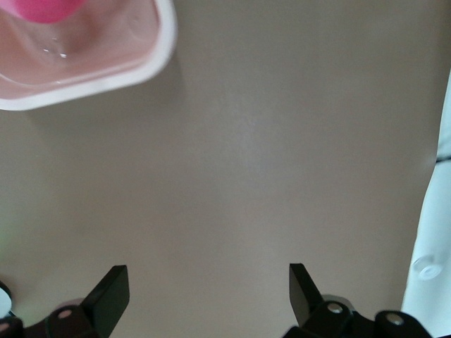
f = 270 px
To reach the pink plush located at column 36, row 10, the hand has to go left.
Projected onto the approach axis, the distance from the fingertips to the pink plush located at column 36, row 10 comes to 16cm.
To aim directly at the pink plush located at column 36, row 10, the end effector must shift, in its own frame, up.
